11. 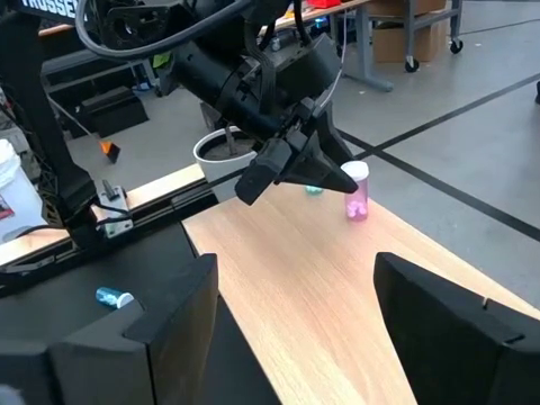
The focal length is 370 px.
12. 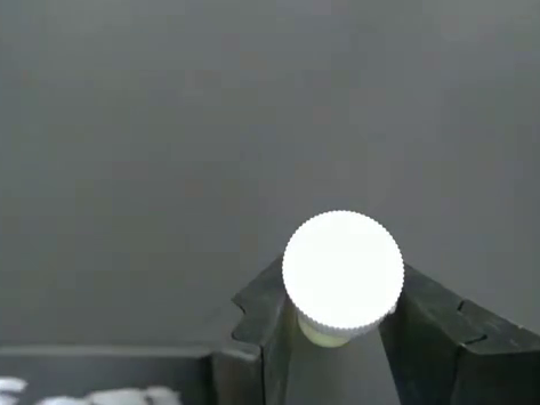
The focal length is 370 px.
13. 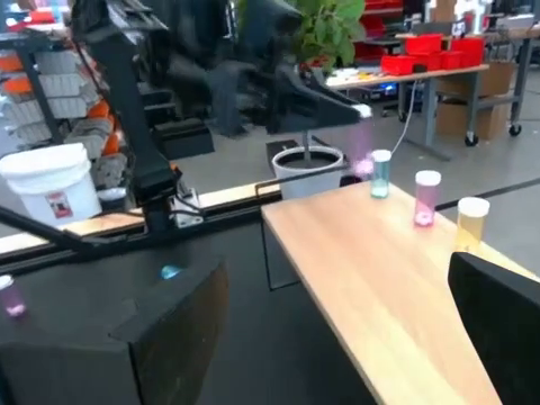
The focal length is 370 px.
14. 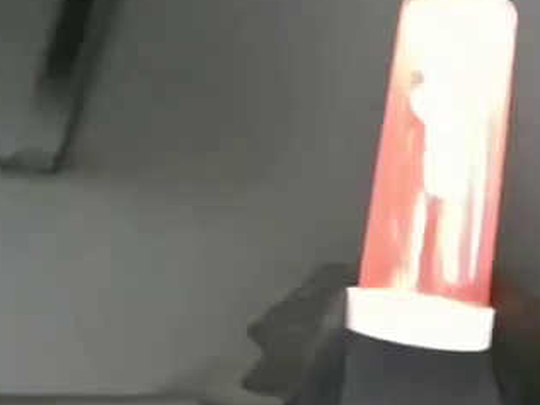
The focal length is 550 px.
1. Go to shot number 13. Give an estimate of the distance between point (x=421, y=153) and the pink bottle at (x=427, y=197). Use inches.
127.1 in
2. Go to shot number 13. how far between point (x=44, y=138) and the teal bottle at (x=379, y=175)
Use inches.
104.9 in
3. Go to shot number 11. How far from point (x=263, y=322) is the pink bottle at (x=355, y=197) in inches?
6.2 in
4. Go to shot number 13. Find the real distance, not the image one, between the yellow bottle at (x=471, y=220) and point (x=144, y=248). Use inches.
23.5 in
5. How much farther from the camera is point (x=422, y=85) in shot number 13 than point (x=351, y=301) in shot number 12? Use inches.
147.4 in
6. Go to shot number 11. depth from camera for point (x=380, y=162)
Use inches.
90.3 in
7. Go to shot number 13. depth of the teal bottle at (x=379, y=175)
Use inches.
19.1 in
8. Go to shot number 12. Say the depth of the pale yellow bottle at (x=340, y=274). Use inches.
3.1 in
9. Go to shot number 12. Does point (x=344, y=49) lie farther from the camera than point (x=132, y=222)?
Yes
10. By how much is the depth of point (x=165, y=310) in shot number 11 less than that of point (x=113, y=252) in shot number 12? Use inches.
3.3 in
